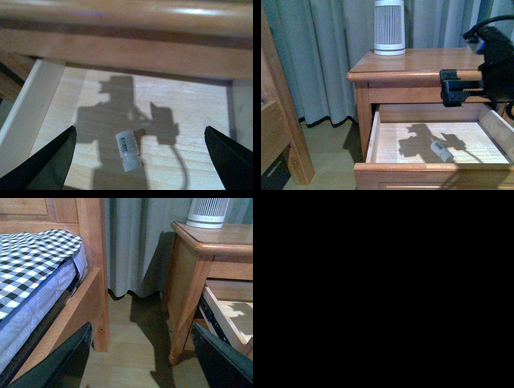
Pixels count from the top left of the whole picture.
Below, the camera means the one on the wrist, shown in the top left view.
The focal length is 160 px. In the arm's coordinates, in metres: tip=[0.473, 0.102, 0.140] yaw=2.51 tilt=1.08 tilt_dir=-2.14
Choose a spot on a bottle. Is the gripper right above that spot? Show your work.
Bottle: pixel (128, 150)
Going straight down, the gripper lands at: (141, 166)
Gap right in the image: about -0.019 m
Gap up in the image: about 0.021 m
Image right, in the arm's axes = (cos(yaw), sin(yaw)) = (cos(2.51), sin(2.51)) = (-0.807, 0.590)
Image up, in the arm's axes = (-sin(yaw), cos(yaw)) = (-0.590, -0.807)
Move = gap right * image right + gap up * image up = -0.019 * (-0.807, 0.590) + 0.021 * (-0.590, -0.807) = (0.003, -0.028) m
Target = tip + move = (0.473, 0.102) + (0.003, -0.028) = (0.476, 0.074) m
Distance to move = sqrt(0.003^2 + (-0.028)^2) = 0.028 m
Lined up (within 0.02 m)? 0.028 >= 0.02, so no
